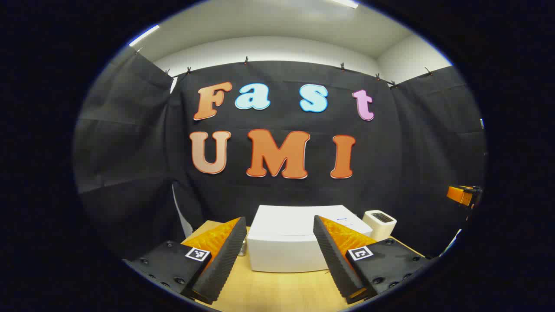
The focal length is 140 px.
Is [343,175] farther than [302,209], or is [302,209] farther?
[343,175]

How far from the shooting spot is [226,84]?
0.804 meters

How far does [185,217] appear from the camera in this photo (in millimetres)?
887

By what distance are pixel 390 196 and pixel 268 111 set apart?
113.9 centimetres

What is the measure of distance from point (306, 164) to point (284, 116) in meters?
0.351

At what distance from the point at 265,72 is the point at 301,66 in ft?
0.900

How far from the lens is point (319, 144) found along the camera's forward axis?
2.595 ft

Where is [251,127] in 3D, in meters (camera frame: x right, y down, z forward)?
(-0.157, -0.215, 0.792)

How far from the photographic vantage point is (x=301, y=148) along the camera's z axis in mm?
785

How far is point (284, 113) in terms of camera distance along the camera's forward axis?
2.604 ft

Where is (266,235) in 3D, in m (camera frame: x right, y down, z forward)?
(-0.033, 0.244, 0.339)

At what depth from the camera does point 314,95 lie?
785mm

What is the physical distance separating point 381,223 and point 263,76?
122.0 cm

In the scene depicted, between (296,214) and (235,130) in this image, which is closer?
(296,214)

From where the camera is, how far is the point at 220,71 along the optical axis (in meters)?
0.805

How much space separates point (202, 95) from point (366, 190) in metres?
1.391

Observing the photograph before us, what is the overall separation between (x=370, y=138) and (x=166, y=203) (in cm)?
157.8

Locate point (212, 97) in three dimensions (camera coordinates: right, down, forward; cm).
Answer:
(-45.5, -49.0, 80.6)

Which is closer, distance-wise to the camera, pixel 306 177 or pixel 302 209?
pixel 302 209

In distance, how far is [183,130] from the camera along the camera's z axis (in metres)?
0.867

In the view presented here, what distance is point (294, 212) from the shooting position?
50.2 centimetres
